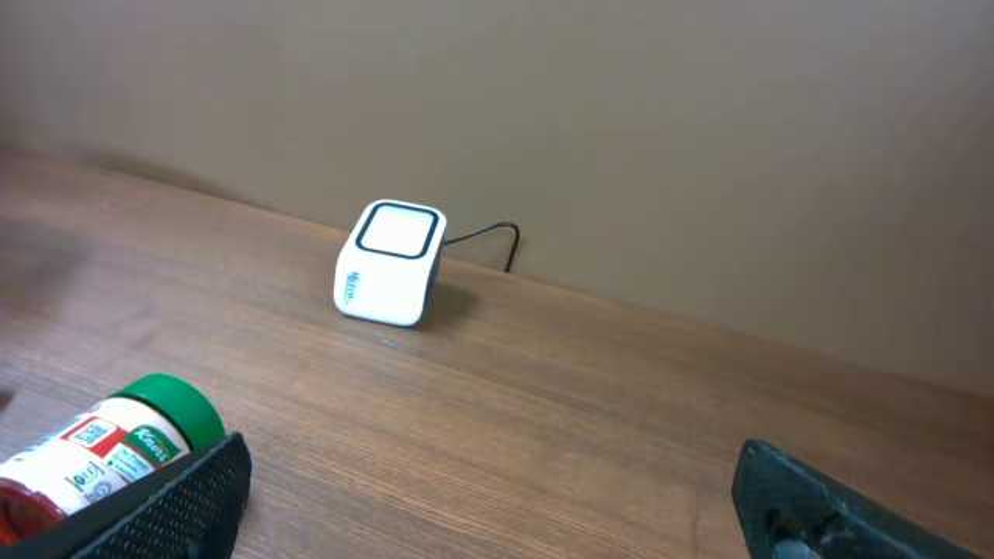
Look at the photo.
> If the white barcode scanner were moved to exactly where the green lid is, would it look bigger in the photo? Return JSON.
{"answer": "yes"}
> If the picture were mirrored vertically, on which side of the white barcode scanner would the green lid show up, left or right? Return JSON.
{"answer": "left"}
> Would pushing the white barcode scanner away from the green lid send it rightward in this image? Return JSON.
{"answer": "yes"}
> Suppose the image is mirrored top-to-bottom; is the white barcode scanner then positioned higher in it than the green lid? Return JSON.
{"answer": "no"}
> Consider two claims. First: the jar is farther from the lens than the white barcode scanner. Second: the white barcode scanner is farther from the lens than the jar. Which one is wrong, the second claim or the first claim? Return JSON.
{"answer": "the first claim"}
